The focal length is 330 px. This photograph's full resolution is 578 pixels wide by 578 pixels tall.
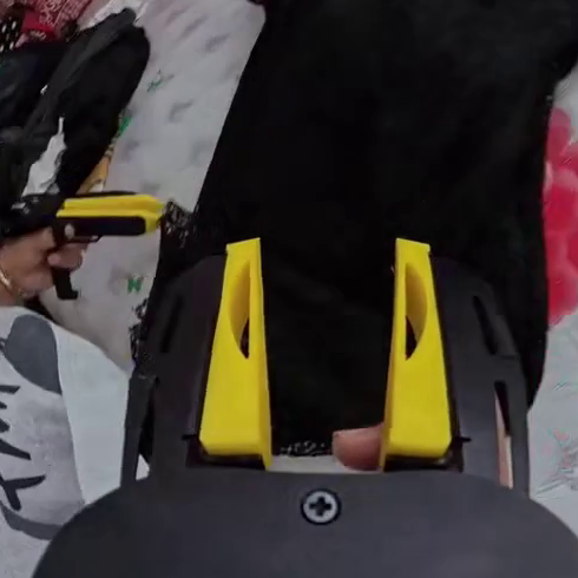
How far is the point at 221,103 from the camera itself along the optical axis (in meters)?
0.449

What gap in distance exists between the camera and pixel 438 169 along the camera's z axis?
0.257m

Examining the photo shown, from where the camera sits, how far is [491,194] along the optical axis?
239 millimetres

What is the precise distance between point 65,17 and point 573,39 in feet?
6.708

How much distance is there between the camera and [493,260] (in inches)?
9.25

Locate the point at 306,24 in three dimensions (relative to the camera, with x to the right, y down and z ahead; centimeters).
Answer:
(1.8, -34.4, 34.7)

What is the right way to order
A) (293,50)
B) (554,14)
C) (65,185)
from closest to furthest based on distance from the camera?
(554,14) < (293,50) < (65,185)

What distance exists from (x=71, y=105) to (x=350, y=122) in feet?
2.036

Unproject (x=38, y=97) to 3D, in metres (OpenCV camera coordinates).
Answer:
(-0.758, -0.538, 0.717)

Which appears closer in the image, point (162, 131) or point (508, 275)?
point (508, 275)

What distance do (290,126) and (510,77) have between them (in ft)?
0.787

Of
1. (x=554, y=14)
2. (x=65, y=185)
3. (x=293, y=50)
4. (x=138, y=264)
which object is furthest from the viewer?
(x=65, y=185)

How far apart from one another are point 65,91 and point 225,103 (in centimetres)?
48.4

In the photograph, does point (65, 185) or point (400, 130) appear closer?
point (400, 130)

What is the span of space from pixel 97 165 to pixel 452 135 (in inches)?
24.78

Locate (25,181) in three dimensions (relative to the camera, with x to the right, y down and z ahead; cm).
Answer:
(-62.2, -23.2, 61.1)

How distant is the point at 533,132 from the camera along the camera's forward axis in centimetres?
22.9

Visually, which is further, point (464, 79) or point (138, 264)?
point (138, 264)

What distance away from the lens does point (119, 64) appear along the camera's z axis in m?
0.580

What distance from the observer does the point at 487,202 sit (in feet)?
0.785

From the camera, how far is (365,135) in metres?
0.297

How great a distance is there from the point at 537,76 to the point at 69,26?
1903mm

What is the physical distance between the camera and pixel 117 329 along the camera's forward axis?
0.481 meters
